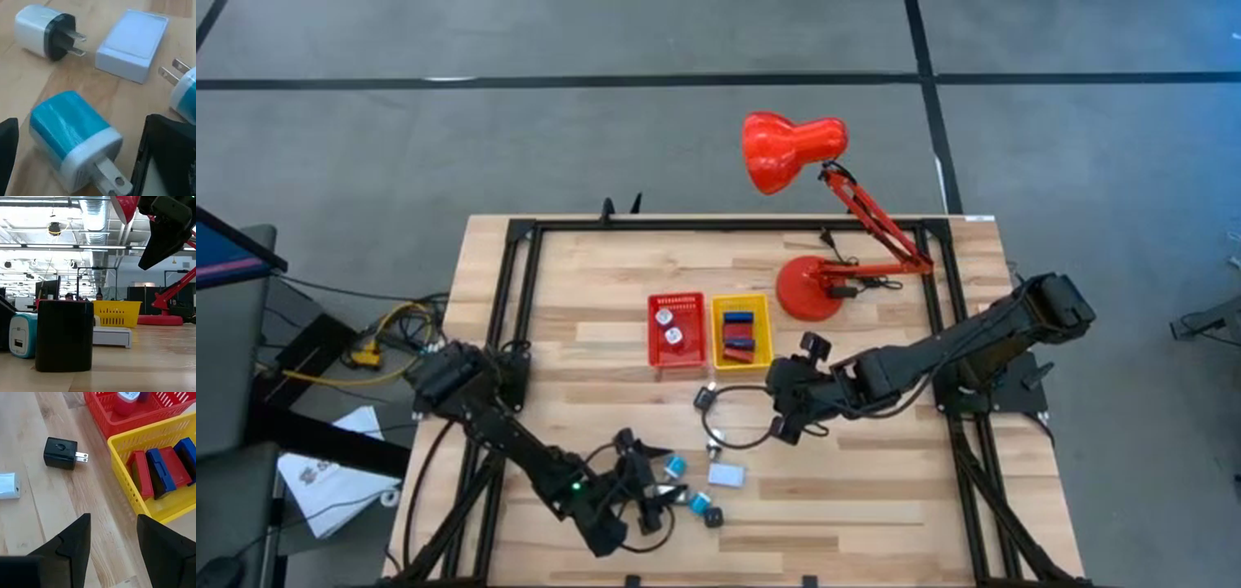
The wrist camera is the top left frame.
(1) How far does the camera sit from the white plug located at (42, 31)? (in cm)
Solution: About 15.6 cm.
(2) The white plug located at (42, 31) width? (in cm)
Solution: About 4.6 cm.
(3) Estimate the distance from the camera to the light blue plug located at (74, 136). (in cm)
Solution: About 10.0 cm.
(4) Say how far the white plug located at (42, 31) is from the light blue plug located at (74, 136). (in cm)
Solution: About 8.4 cm.
